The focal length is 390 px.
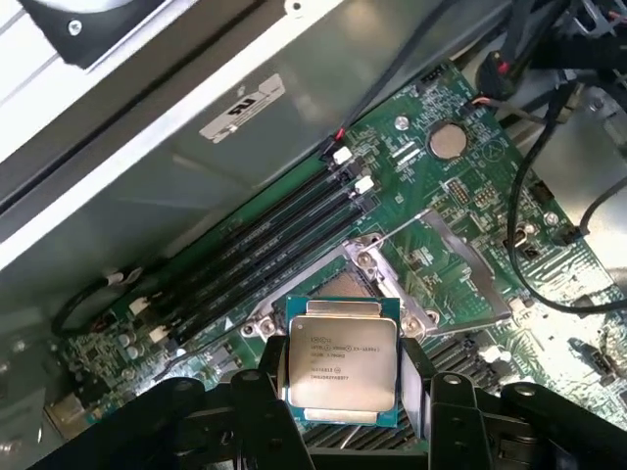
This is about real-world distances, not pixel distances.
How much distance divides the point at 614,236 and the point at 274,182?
0.209 m

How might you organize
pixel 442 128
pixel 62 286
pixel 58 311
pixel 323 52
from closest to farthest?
pixel 323 52
pixel 62 286
pixel 58 311
pixel 442 128

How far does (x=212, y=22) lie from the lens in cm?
7.9

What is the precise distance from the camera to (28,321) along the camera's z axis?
17.9 centimetres

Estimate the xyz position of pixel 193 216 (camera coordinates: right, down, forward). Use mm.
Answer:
(-63, -12, 203)

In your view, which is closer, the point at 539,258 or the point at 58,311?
the point at 58,311

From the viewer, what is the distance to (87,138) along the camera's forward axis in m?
0.084

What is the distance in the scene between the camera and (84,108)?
82 millimetres

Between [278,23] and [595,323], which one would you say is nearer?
[278,23]

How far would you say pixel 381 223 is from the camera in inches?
9.05

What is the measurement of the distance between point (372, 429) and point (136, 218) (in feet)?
0.588

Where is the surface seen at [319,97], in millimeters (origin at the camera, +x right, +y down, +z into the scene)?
(3, -59, 160)

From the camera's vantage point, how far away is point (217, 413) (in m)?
0.095

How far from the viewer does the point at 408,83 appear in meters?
0.227

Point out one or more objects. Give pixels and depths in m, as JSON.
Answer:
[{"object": "cpu", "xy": [342, 359], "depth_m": 0.137}, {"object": "open socket", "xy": [349, 287], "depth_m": 0.227}, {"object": "green motherboard", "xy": [459, 195], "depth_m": 0.225}]

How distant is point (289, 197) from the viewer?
0.231 m

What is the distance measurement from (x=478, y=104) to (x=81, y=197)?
0.195 meters

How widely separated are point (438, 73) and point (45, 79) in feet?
0.889
